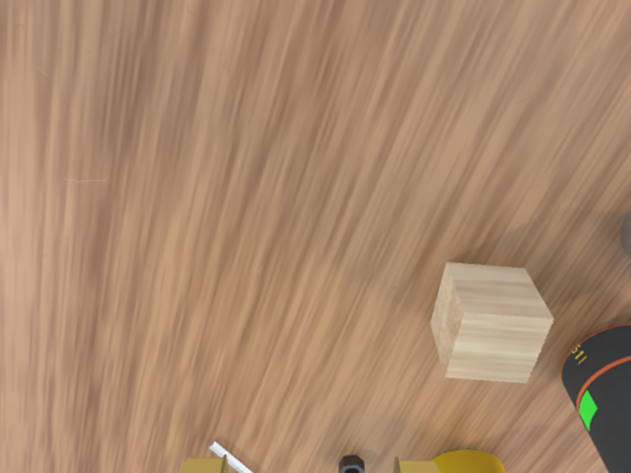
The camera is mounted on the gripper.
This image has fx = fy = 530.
Query: What is the Euclidean distance between the nut at [351, 464] and the block at [489, 322]? (Unit: cm) Digits only.
Result: 13.9
Query: What distance separates the nut at [351, 464] from the camera? (Unit: cm) Digits only.
Result: 29.4
Query: Estimate how far pixel [13, 319] lies from pixel [517, 397] in the physical scene. (Unit: cm) Digits only.
Result: 25.2
Query: Tell me how far into the scene the block at [489, 322] sits, measured from the camera. (Unit: cm) Digits only.
Result: 20.3
Query: What distance is pixel [584, 208] from the camera at? (Unit: cm) Digits only.
Result: 21.7
Query: How much farther into the scene does pixel [13, 319] lie than pixel [257, 16]? (Unit: cm) Digits only.
Result: 7.0
Query: Give the range difference of pixel [543, 439] relative to pixel [625, 274]. (Unit: cm) Digits only.
Result: 5.8
